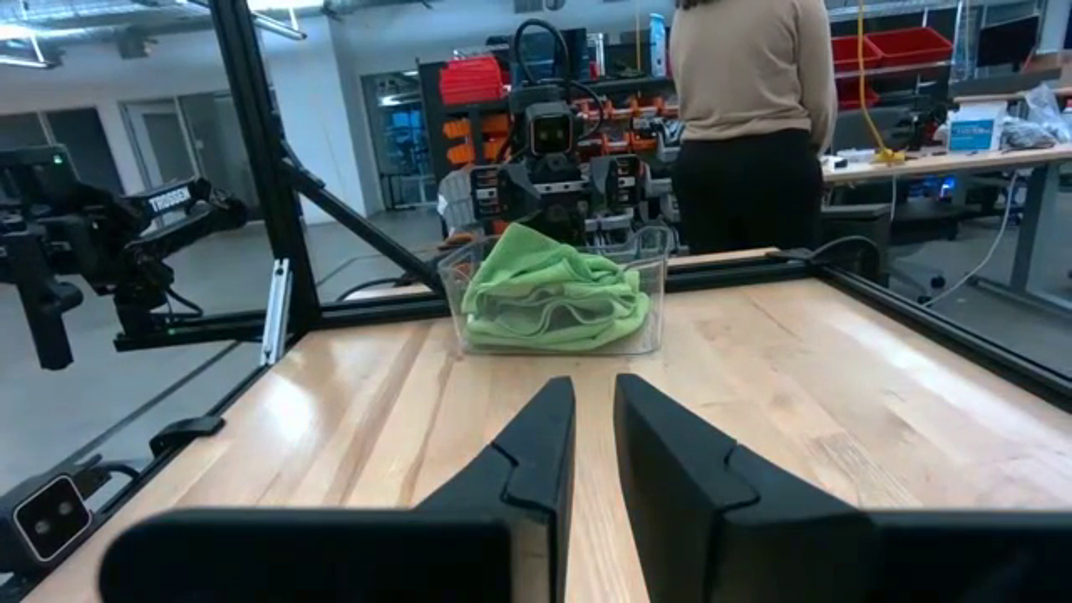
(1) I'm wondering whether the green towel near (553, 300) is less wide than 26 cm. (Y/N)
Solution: Y
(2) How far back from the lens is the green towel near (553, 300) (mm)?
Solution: Depth: 586 mm.
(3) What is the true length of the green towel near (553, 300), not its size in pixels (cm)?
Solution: Approximately 17.7 cm.
